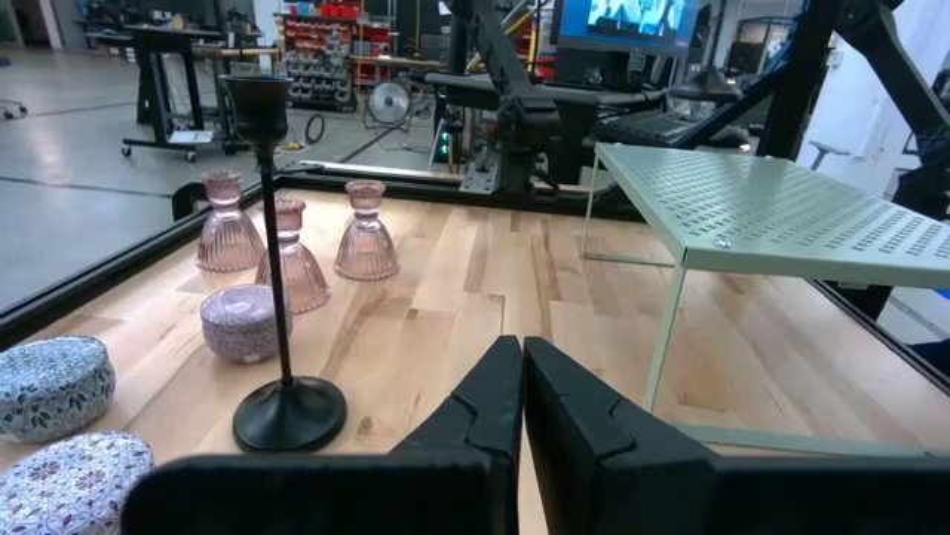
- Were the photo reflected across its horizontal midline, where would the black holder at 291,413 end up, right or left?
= left
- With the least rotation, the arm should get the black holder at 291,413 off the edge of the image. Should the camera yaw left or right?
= right
